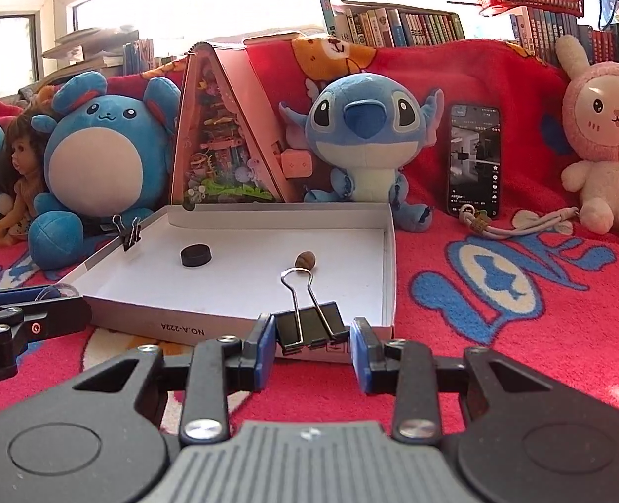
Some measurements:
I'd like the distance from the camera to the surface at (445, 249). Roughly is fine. 38 cm
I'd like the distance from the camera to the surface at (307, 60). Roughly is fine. 48 cm
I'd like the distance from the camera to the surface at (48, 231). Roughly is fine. 37 cm
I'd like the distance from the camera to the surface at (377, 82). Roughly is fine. 40 cm
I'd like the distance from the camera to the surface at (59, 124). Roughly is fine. 42 cm
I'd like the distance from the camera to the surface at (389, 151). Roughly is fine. 41 cm
